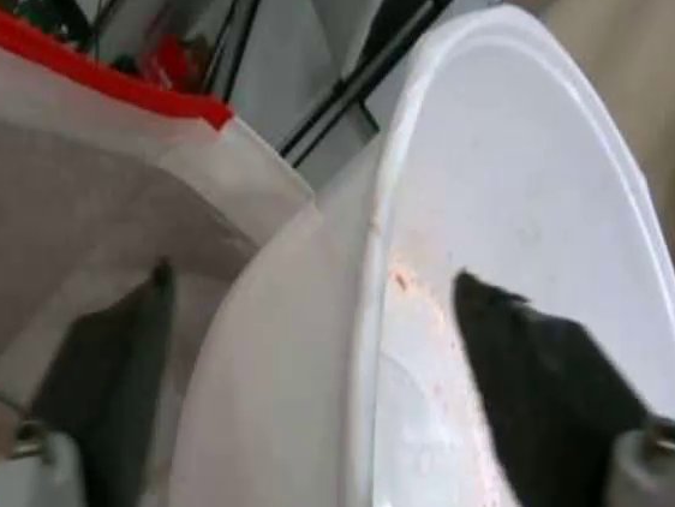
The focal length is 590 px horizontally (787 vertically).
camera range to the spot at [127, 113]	19 centimetres
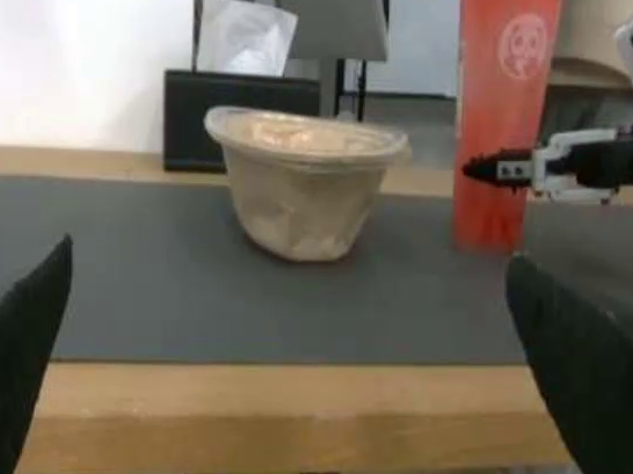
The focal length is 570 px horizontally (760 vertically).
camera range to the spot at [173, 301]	32 centimetres
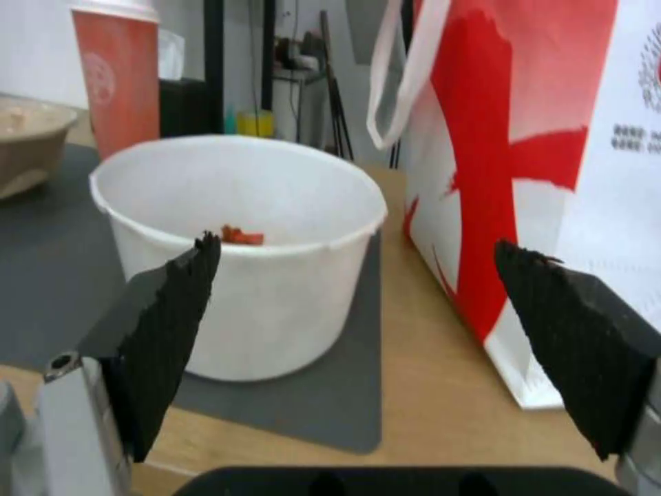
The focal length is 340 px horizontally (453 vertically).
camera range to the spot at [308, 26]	255 centimetres
